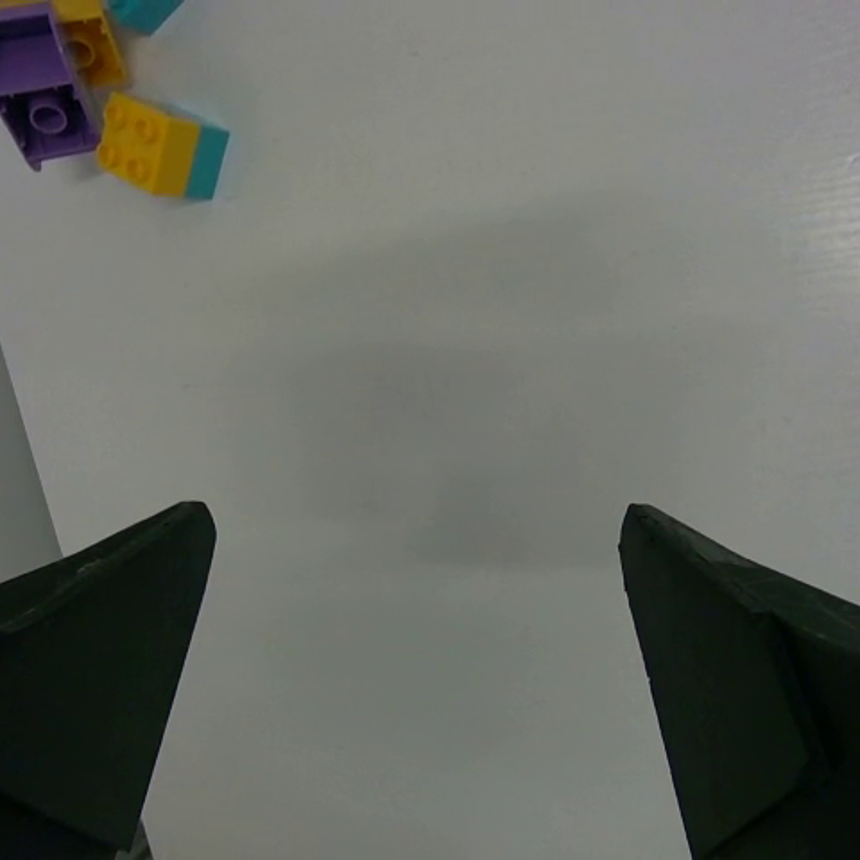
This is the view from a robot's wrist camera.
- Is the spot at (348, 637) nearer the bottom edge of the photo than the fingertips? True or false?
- True.
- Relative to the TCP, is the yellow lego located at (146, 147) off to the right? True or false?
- false
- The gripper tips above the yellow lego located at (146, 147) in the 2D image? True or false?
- False.
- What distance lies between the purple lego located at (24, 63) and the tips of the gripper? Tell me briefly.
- Around 24.6 cm to the purple lego located at (24, 63).
